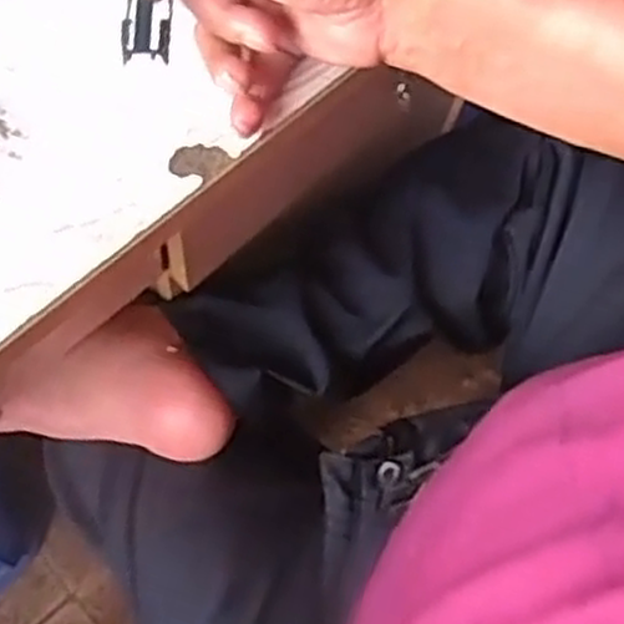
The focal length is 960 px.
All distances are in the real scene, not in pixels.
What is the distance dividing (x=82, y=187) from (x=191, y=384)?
0.614ft

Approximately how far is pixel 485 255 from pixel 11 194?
0.326 meters

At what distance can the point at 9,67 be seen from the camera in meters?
0.432

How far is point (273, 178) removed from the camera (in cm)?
59.9

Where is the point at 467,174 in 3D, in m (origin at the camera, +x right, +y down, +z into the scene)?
(0.100, -0.090, 0.628)

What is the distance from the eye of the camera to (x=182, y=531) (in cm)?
57.3

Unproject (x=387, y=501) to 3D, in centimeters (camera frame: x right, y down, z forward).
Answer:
(3.8, 9.7, 52.3)

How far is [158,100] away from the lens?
17.03 inches

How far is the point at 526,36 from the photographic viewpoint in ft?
1.229

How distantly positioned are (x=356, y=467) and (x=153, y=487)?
0.129m

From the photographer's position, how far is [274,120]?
1.450ft

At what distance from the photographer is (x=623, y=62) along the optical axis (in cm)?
37.1

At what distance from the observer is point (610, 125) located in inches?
15.61

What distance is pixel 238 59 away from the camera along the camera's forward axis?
0.411 metres

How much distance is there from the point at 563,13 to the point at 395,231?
0.877 ft

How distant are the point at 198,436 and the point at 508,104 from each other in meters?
0.274

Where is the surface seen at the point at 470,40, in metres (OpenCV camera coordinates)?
(0.063, -0.109, 0.381)

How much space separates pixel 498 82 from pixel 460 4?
38 mm
